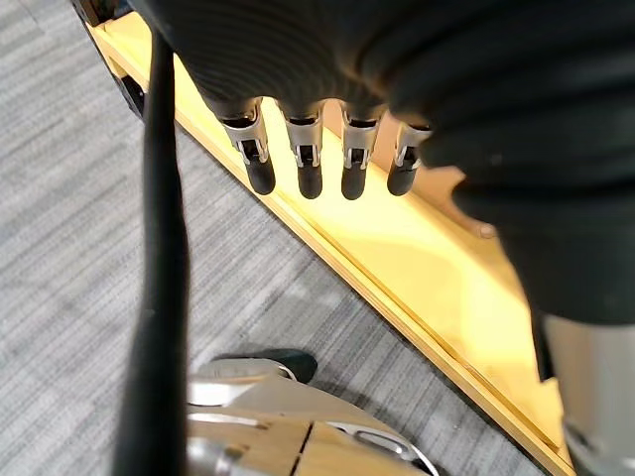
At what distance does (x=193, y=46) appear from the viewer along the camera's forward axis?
2.64 inches

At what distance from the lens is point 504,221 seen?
59 mm

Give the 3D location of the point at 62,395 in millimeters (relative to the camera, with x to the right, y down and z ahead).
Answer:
(-457, 256, 512)

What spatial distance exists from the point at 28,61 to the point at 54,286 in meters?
0.578

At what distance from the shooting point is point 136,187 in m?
0.638

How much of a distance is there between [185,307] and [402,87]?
0.246 feet

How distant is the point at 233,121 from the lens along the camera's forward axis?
0.108m

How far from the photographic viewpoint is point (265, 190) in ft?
0.544

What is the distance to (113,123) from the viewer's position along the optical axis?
68.3cm

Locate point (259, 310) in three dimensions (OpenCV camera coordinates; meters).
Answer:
(-0.132, 0.125, 0.584)

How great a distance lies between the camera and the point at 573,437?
74 millimetres

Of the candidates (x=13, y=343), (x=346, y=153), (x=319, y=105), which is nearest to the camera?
(x=319, y=105)

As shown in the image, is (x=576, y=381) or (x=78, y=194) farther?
(x=78, y=194)

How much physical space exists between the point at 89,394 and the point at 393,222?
58.9 cm

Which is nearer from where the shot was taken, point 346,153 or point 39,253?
point 346,153

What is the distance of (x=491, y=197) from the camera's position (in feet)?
0.197

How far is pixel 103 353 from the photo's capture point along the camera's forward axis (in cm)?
53.8

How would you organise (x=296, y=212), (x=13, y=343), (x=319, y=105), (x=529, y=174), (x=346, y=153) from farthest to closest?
(x=13, y=343) > (x=296, y=212) > (x=346, y=153) > (x=319, y=105) > (x=529, y=174)

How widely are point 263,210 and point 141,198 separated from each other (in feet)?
0.839

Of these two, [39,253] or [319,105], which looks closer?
[319,105]

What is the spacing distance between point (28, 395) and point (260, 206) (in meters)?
0.523

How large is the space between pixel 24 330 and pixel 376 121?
2.416 feet

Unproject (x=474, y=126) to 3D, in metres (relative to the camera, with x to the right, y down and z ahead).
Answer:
(0.027, -0.022, 0.055)
